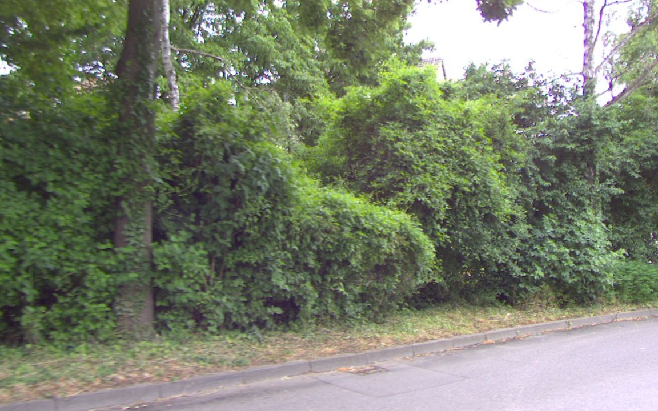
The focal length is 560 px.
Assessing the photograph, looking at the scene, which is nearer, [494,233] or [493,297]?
[494,233]

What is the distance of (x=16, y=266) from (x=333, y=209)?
166 inches

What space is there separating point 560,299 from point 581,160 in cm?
321

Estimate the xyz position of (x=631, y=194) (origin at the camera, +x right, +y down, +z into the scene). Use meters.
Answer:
(8.07, -0.25, 15.70)

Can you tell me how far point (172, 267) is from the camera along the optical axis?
652 cm

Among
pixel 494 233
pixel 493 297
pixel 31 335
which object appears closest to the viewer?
pixel 31 335

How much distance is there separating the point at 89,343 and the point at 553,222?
411 inches

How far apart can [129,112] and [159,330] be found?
8.32ft

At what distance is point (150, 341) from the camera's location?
6.38 meters

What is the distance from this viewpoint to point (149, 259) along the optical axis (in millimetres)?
6503

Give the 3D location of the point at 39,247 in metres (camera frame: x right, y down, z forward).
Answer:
(-3.01, 0.41, 5.66)

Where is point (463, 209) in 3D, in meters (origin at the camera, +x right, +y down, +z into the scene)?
(2.52, 0.08, 10.81)

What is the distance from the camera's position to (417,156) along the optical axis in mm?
10201

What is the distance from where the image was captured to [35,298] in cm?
664

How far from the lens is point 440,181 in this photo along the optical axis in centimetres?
1008

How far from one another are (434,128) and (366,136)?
1324mm

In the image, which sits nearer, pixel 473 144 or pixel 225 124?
pixel 225 124

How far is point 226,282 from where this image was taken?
24.3 ft

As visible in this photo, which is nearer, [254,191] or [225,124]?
[225,124]

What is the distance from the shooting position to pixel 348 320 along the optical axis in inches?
348

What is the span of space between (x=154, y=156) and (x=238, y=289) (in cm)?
213

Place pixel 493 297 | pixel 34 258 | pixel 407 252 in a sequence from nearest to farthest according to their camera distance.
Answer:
pixel 34 258 < pixel 407 252 < pixel 493 297

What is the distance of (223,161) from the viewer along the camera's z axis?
7.83 meters
